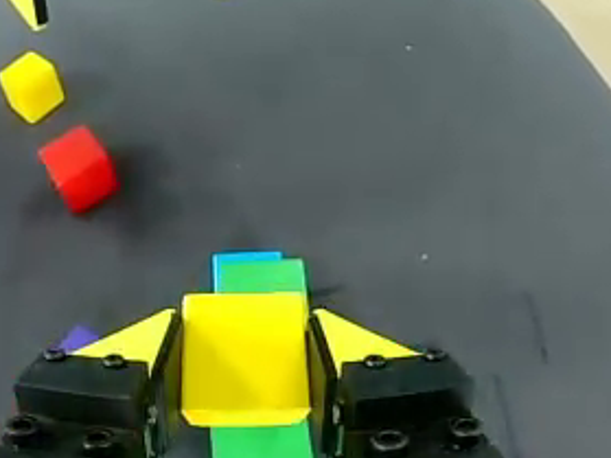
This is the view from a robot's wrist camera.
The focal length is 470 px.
Q1. Let me know the depth of the surface at (228, 169). Use centimetres.
A1. approx. 25.7 cm

Q2. depth of the surface at (248, 88)
Use centimetres.
A2. approx. 29.1 cm

Q3. Depth to the yellow cube located at (244, 353), please. Use centimetres.
A3. approx. 10.5 cm

Q4. Is the camera more than 10 cm away from the surface at (382, 211)? Answer yes or no.
A4. yes

Q5. Depth to the surface at (123, 75), please. Use centimetres.
A5. approx. 28.7 cm

